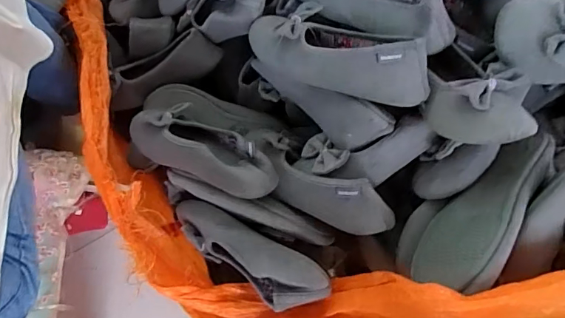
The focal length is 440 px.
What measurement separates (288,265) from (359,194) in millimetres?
119

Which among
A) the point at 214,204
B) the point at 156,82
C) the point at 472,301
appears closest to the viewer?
the point at 472,301

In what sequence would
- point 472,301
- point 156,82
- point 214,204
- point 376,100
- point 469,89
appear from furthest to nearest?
1. point 156,82
2. point 214,204
3. point 376,100
4. point 469,89
5. point 472,301

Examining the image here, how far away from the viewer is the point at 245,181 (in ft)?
1.776

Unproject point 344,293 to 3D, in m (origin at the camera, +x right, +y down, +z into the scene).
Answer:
(0.073, 0.157, 0.519)

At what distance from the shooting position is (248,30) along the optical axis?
2.058 feet

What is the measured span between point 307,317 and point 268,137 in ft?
0.765

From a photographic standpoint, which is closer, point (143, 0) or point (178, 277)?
point (178, 277)

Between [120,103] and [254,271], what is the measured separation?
1.247ft

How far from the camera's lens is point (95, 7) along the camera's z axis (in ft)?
2.501

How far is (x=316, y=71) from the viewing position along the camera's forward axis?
0.541 meters

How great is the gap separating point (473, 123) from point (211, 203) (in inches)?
13.09

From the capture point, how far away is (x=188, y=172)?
0.583 metres

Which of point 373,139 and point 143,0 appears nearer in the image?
point 373,139

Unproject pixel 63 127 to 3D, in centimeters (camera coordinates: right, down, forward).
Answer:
(-43.0, -6.2, 84.9)

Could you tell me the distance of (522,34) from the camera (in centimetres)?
49.3

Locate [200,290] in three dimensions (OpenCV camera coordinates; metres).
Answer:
(-0.105, 0.168, 0.560)

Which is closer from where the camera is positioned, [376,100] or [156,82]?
[376,100]

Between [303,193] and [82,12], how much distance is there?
482 millimetres

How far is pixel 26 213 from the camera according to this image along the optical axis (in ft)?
1.604

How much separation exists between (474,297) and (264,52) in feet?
1.214

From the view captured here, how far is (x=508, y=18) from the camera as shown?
1.640ft

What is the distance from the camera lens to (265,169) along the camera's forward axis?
55.2 centimetres
